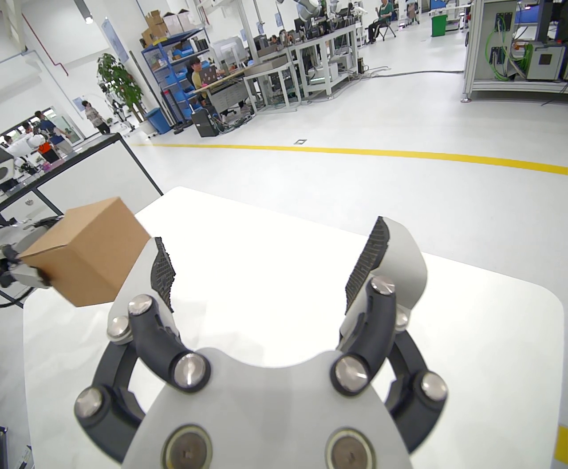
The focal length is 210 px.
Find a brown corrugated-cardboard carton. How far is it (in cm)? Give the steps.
Pixel: (87, 254)
Edges: (55, 288), (133, 214)
Size in the image = √((133 - 55)² + (288 - 214)²) = 108 px
Physical size ≈ 11.0 cm
Distance from the camera = focal length × physical size / size in the image = 210 × 11.0 / 108 = 21.4 cm
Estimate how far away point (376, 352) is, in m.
0.064
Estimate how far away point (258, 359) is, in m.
0.289
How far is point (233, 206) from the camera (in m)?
0.612
